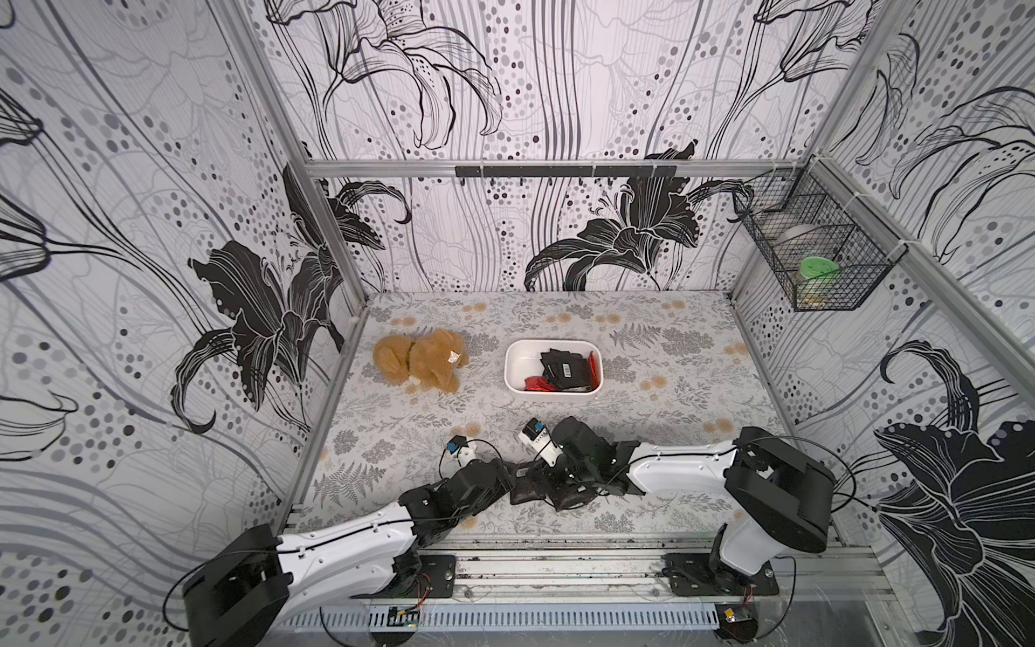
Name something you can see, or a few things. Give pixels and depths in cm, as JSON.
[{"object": "red foil tea bag", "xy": [531, 383], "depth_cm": 100.2}, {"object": "white plastic storage box", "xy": [522, 357], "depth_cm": 106.7}, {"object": "brown plush dog toy", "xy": [435, 359], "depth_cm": 94.3}]
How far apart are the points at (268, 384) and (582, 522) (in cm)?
72.6
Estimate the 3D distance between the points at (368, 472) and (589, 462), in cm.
52.6
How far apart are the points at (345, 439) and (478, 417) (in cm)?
31.8
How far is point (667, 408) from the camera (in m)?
0.99
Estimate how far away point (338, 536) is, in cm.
50.5
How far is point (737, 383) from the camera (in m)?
1.04
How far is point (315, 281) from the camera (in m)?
1.03
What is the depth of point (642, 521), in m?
0.82
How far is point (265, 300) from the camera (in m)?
0.82
